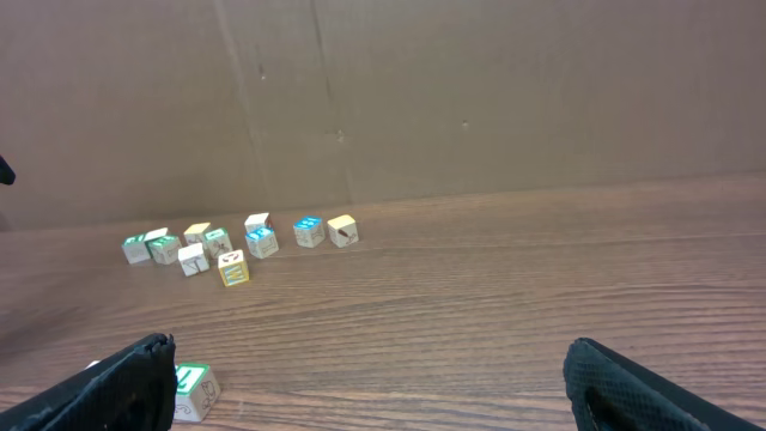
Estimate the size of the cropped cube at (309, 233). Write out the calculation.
Actual span ≈ 4.2 cm
Endpoints: (309, 217), (309, 247)
Apparent span = 247 − 217 = 30 px
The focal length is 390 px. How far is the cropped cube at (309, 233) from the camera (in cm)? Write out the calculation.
Depth = focal length × actual span ÷ apparent span = 390 × 4.2 ÷ 30 = 54.6 cm
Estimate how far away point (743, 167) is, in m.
0.541
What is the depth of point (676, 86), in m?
0.514
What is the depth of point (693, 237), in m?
0.424
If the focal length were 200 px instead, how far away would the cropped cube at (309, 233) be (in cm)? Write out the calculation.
Depth = focal length × actual span ÷ apparent span = 200 × 4.2 ÷ 30 = 28.0 cm
